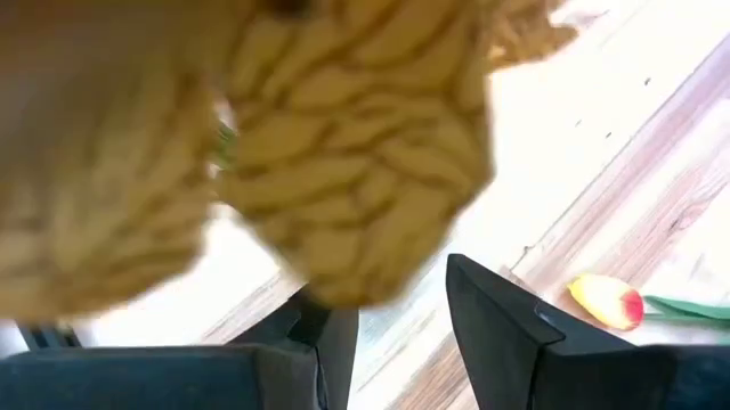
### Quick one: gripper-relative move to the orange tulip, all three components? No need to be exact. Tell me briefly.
The orange tulip is 16 centimetres right, 9 centimetres down and 12 centimetres forward.

